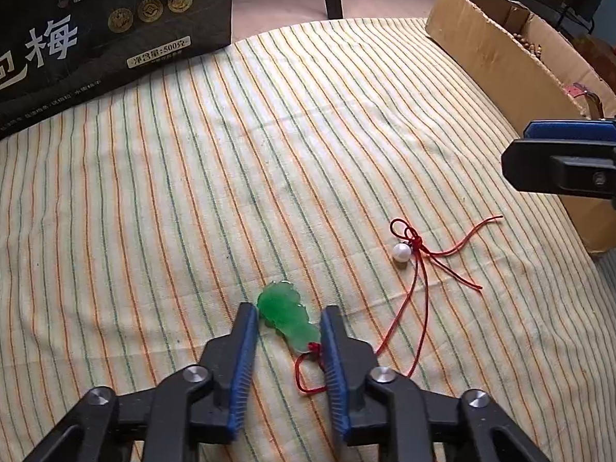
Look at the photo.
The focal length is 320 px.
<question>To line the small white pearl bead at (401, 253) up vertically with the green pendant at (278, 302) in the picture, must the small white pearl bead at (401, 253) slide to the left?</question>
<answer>Yes.</answer>
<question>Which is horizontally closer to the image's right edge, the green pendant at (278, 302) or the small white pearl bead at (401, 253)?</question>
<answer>The small white pearl bead.</answer>
